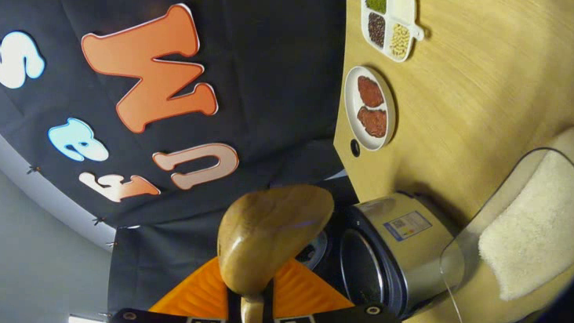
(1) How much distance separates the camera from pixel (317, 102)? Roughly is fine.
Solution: About 81 centimetres
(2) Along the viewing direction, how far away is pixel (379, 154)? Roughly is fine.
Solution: About 65 centimetres
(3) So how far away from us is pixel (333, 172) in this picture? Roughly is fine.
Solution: About 117 centimetres
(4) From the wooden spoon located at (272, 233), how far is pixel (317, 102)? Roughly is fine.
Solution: About 77 centimetres
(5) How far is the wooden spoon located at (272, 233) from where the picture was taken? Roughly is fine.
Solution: About 9 centimetres
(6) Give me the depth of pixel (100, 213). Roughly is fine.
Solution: About 93 centimetres
